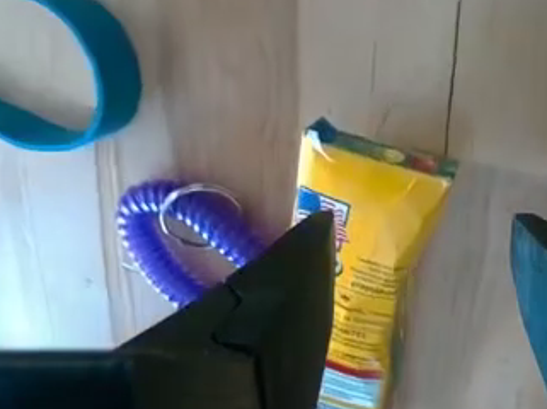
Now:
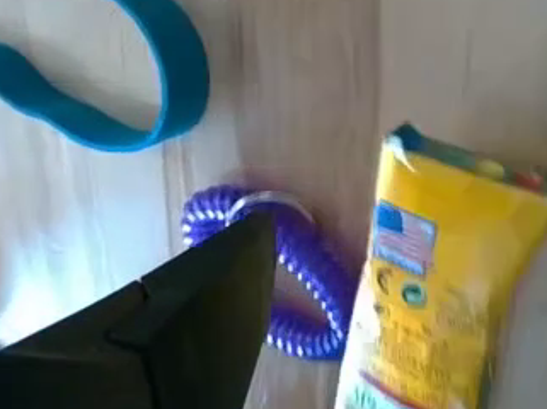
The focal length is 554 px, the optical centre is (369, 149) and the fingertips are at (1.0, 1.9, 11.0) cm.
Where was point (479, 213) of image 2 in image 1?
[385, 194]
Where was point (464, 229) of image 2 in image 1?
[373, 208]
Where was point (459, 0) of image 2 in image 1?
[365, 13]
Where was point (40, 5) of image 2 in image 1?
out of view
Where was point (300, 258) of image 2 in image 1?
[230, 242]
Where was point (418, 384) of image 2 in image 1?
[337, 346]
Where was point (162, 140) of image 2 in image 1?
[96, 139]
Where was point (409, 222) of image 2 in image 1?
[327, 203]
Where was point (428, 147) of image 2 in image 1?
[341, 139]
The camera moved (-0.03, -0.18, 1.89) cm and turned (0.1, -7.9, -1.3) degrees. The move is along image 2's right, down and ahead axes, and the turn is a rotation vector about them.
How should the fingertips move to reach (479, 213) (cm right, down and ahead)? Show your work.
Match in image 1: (385, 194)
Lens distortion: small
Corrected for the turn = (385, 194) rotated by (-0.1, 7.9, 1.3) degrees = (461, 197)
Disparity in x = 461 - 479 = -18 px
Pixels from centre = 461 - 369 = 92 px
Depth = (focal length * move right - pixels from centre * move ahead) / disparity = (554 * (-0.03) - 92 * 1.89) / (-18) = (-16.62 - 173.88) / (-18) = -190.5 / (-18) = 10.6 cm
Right of the camera = (x - centre x) * depth / focal length = (479 - 369) * 10.6 / 554 = 2.1 cm
Down from the camera = (y - centre y) * depth / focal length = (213 - 149) * 10.6 / 554 = 1.2 cm
Offset = (right, down, depth) - fingertips = (2.1, 1.2, 10.6) - (1.0, 1.9, 11.0) = (1.1, -0.7, -0.4) cm
Between the fingers? yes
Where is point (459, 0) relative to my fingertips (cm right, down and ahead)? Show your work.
Match in image 1: (365, 13)
Lens distortion: small
Corrected for the turn = (365, 13) rotated by (-0.1, 7.9, 1.3) degrees = (445, 14)
Disparity in x = 445 - 459 = -14 px
Pixels from centre = 445 - 369 = 76 px
Depth = (focal length * move right - pixels from centre * move ahead) / disparity = (554 * (-0.03) - 76 * 1.89) / (-14) = (-16.62 - 143.64) / (-14) = -160.26 / (-14) = 11.4 cm
Right of the camera = (x - centre x) * depth / focal length = (459 - 369) * 11.4 / 554 = 1.9 cm
Down from the camera = (y - centre y) * depth / focal length = (0 - 149) * 11.4 / 554 = -3.1 cm
Offset = (right, down, depth) - fingertips = (1.9, -3.1, 11.4) - (1.0, 1.9, 11.0) = (0.9, -5.0, 0.4) cm
Between the fingers? no
